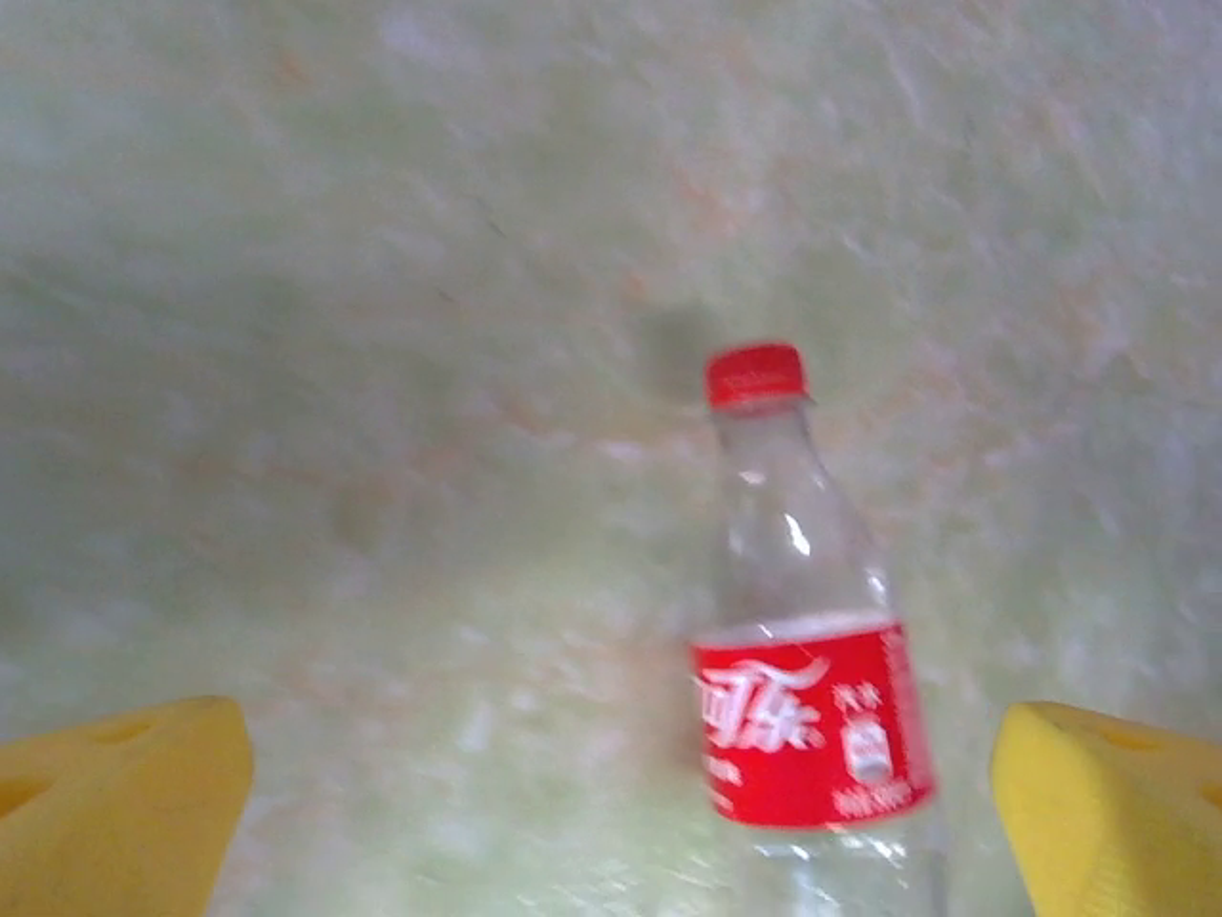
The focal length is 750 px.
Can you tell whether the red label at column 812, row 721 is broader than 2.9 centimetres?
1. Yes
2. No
1
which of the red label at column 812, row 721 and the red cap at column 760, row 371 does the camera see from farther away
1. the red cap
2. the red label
1
